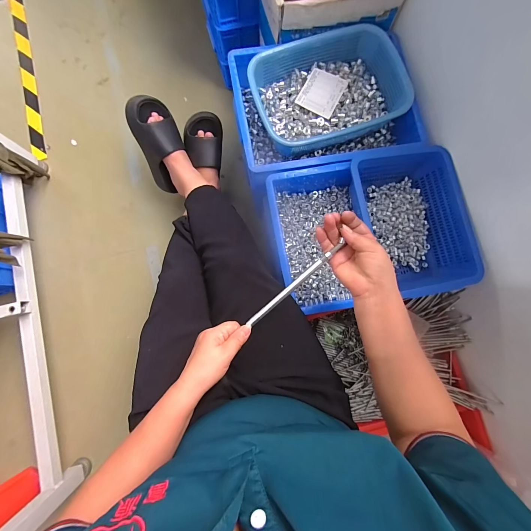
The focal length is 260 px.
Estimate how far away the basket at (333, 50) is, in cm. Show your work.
Opposite edges: (257, 111), (403, 64)
True size ~ 37.1 cm
Size in pixels = sqrt((403 - 257)**2 + (111 - 64)**2) = 153 px
Distance = focal length * true size / size in pixels = 260 * 37.1 / 153 = 63.0 cm
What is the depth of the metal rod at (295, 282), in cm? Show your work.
Opposite edges: (247, 326), (345, 241)
True size ~ 20.3 cm
Size in pixels = sqrt((345 - 247)**2 + (326 - 241)**2) = 130 px
Distance = focal length * true size / size in pixels = 260 * 20.3 / 130 = 40.6 cm
